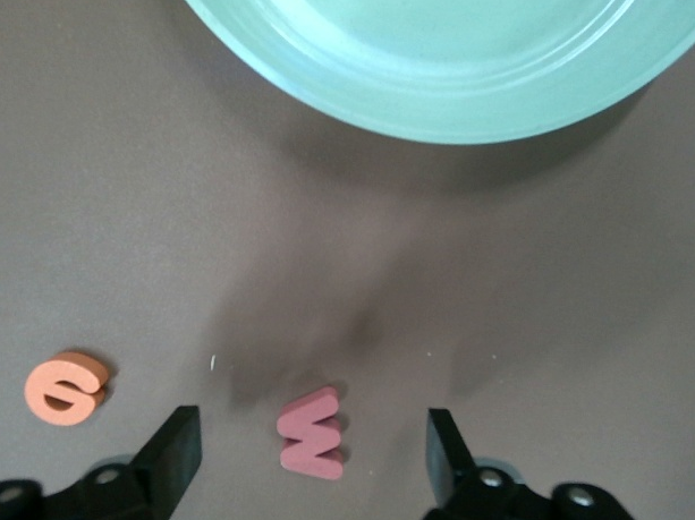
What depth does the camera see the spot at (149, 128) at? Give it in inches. 6.0
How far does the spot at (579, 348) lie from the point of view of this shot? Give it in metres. 0.176
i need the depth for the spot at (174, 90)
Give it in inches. 5.9
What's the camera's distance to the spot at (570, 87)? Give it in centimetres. 14.7
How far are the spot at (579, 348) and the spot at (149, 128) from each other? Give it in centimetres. 18.4
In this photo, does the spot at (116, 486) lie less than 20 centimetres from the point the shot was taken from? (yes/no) Yes.
